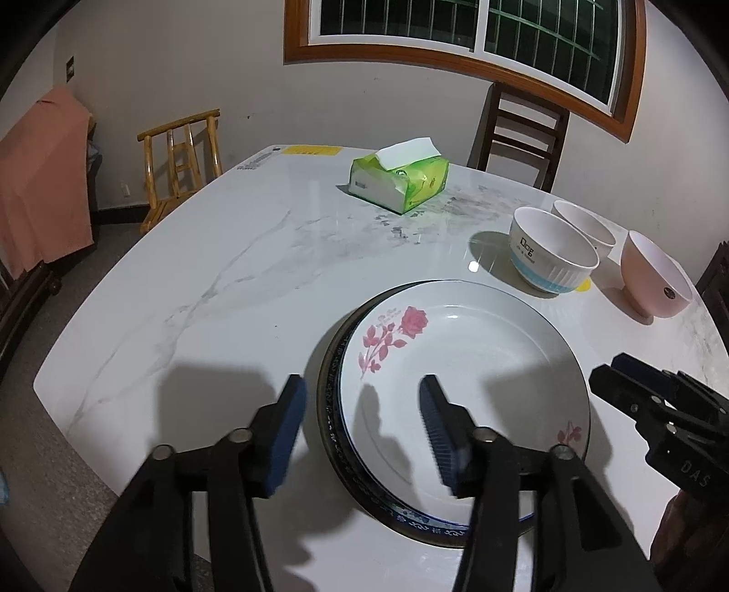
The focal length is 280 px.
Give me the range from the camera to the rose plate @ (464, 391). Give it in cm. 17.9 centimeters
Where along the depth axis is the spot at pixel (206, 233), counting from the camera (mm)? 315 millimeters
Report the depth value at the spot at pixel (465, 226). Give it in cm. 35.0 centimeters
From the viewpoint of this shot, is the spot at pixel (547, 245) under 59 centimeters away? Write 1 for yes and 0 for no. 1
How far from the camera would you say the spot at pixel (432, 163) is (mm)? 355 millimeters
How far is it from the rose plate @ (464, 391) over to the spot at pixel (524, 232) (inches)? 6.7 inches
